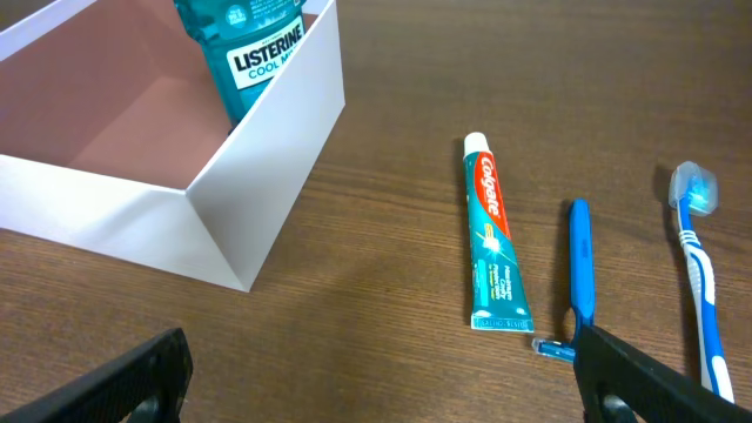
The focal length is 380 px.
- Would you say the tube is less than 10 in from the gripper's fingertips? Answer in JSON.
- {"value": true}
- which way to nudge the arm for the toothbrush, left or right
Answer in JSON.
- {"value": "right"}
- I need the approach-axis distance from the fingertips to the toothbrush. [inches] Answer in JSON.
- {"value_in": 4.5}
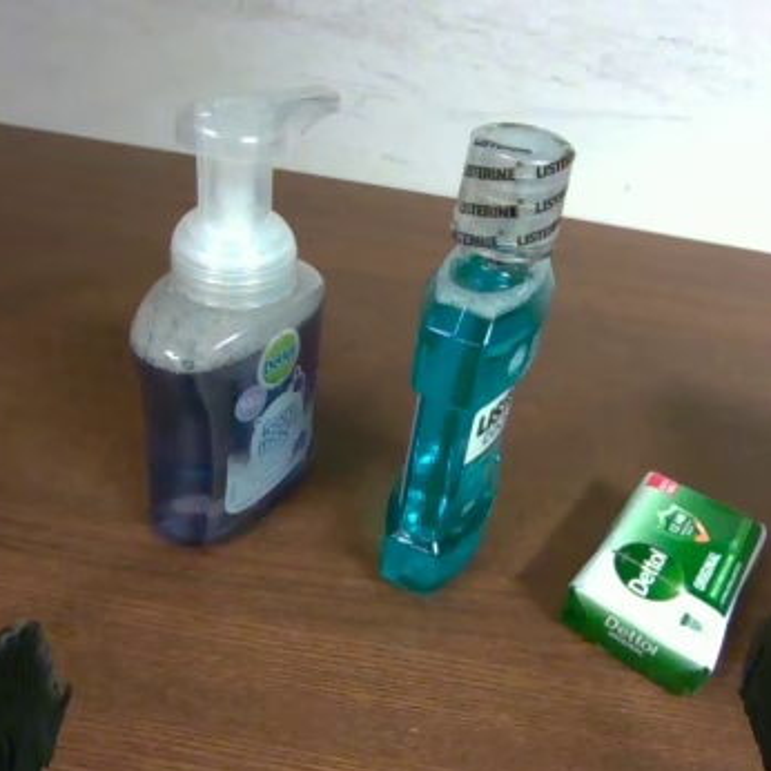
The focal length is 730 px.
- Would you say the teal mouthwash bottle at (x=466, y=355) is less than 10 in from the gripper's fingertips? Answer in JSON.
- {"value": true}
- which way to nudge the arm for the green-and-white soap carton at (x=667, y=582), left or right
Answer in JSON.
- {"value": "right"}
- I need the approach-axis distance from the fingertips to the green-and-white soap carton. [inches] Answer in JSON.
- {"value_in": 5.8}
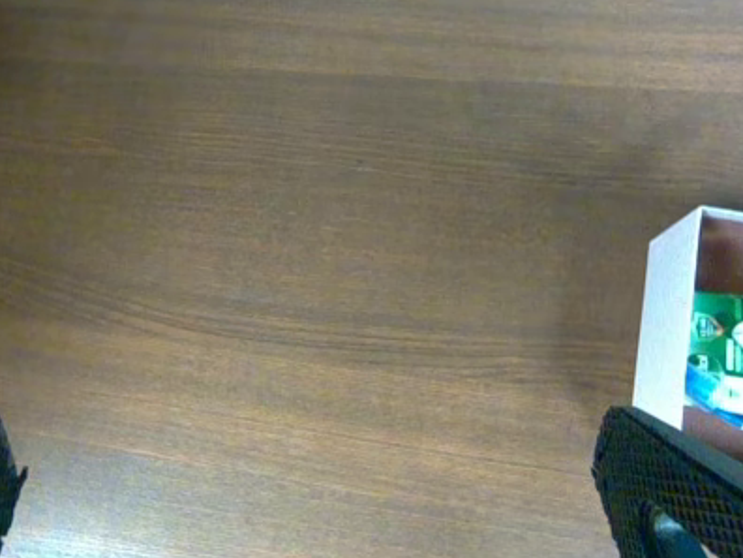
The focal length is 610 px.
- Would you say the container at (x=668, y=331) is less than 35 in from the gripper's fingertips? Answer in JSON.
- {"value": true}
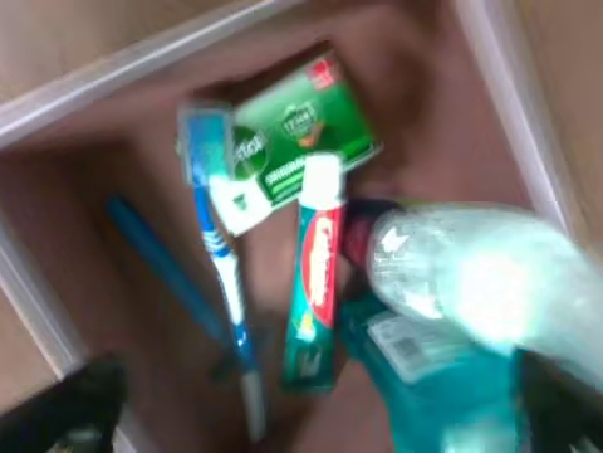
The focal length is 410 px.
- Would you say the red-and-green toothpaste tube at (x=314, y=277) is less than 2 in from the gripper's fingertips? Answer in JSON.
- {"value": false}
